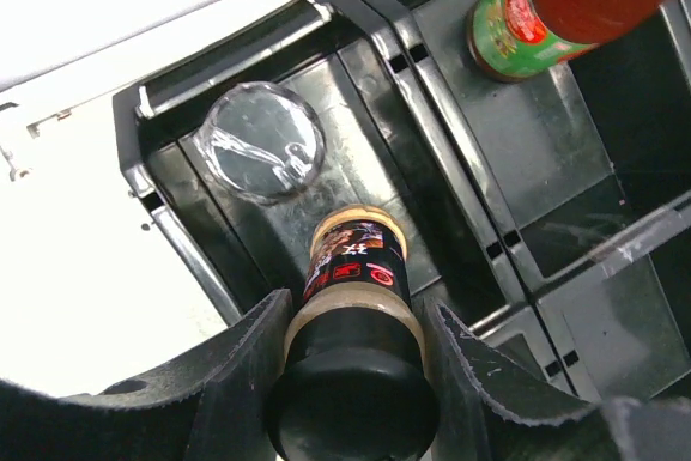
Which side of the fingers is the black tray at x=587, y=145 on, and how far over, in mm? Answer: Should be 133 mm right.
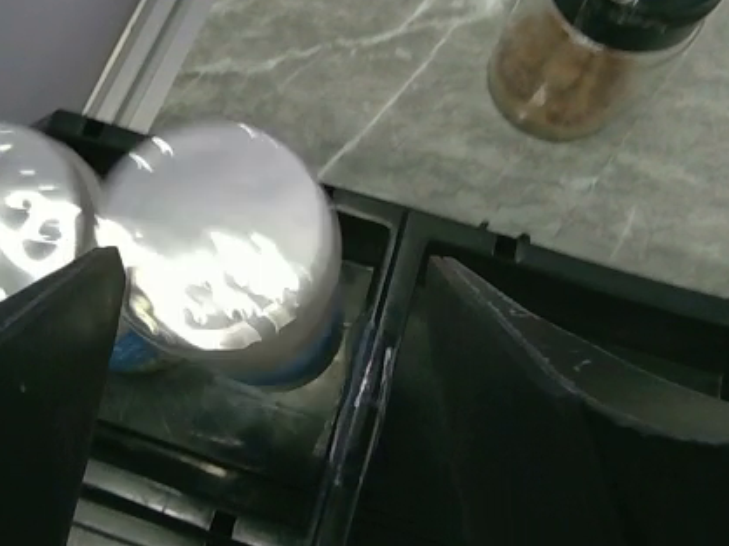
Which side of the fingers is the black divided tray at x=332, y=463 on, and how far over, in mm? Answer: Should be 16 mm right.
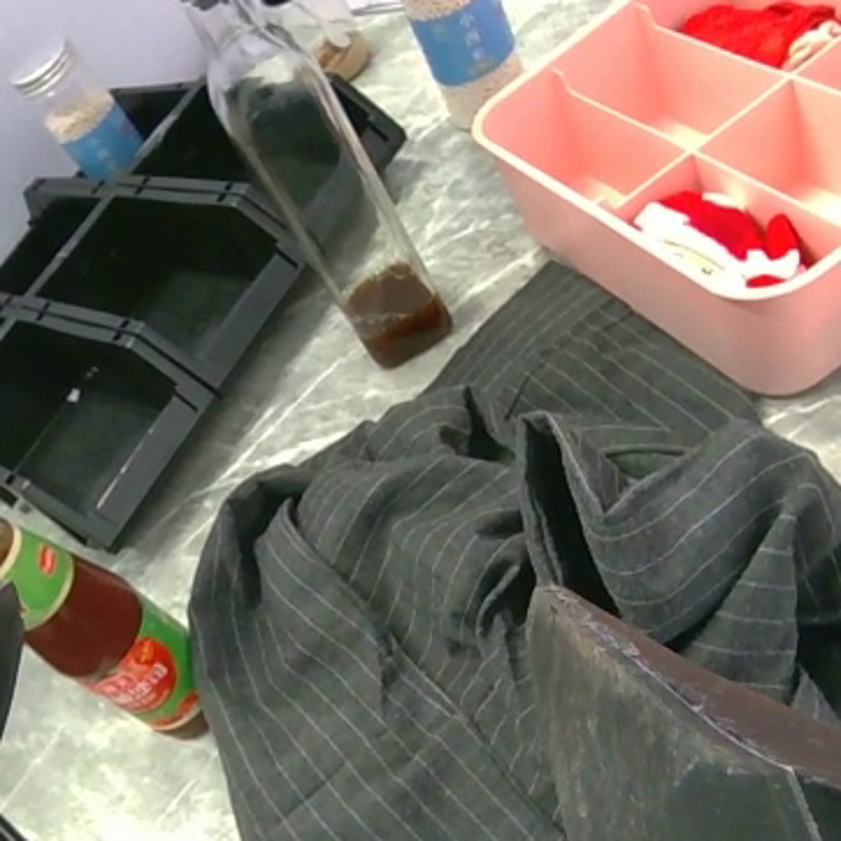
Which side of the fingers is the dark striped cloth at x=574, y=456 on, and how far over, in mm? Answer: Should be 94 mm right.
